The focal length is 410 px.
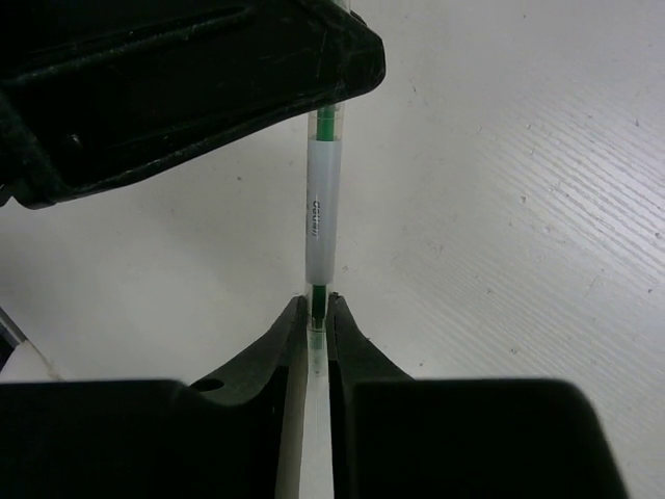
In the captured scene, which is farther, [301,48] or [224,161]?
[224,161]

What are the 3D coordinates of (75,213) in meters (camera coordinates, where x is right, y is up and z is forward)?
(-0.199, 0.030, 0.312)

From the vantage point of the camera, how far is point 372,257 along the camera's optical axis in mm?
243

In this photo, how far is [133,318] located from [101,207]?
0.285 feet

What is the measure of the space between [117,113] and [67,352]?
0.984 feet

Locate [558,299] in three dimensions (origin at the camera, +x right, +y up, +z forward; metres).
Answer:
(0.117, -0.025, 0.213)

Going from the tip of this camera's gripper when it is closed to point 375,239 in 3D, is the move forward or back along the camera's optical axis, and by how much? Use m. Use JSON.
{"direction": "forward", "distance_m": 0.093}

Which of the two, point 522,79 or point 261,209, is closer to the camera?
point 522,79

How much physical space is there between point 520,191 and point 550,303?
61 mm

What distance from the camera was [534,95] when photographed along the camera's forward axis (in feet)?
0.705

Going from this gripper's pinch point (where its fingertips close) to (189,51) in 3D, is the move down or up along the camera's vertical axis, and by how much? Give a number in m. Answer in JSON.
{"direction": "up", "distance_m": 0.062}

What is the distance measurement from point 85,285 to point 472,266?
0.914ft

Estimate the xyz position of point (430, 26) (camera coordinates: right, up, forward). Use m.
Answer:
(0.054, 0.128, 0.231)

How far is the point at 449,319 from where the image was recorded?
23.0cm

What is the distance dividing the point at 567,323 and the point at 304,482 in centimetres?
18.0

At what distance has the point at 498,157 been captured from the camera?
221 mm

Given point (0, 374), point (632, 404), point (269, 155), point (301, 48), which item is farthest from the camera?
point (0, 374)

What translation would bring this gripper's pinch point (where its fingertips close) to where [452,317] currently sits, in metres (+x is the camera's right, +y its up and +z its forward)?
(0.071, -0.017, 0.081)

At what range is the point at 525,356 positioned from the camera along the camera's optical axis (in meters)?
0.218

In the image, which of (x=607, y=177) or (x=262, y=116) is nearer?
(x=262, y=116)

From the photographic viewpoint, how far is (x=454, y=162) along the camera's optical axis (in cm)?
22.8

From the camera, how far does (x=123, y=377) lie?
306mm

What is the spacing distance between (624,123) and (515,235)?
7.5 centimetres

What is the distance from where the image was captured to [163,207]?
28.8 centimetres

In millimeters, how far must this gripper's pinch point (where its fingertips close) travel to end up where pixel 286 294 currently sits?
114

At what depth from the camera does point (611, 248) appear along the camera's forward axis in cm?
20.5

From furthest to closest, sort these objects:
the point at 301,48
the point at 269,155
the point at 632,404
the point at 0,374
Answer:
the point at 0,374 → the point at 269,155 → the point at 632,404 → the point at 301,48
